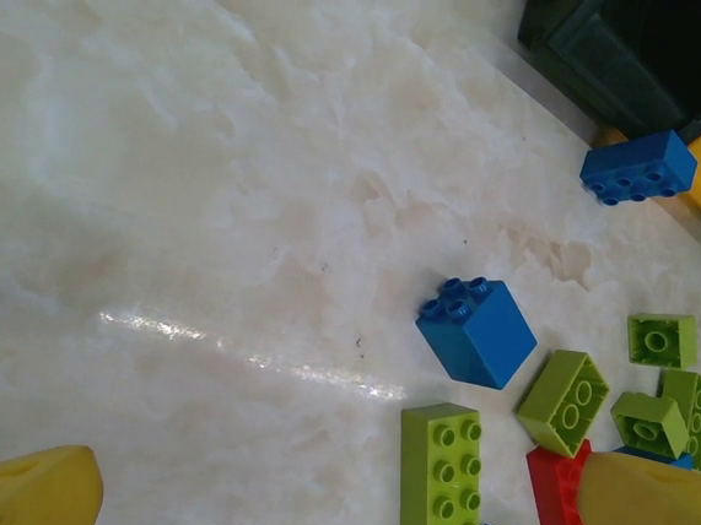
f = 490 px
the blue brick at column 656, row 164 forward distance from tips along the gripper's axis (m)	0.192
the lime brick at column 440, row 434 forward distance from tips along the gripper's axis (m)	0.093
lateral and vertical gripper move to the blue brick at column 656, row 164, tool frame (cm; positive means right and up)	(16.9, 2.4)
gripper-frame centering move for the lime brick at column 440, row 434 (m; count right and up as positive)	(0.044, -0.073)
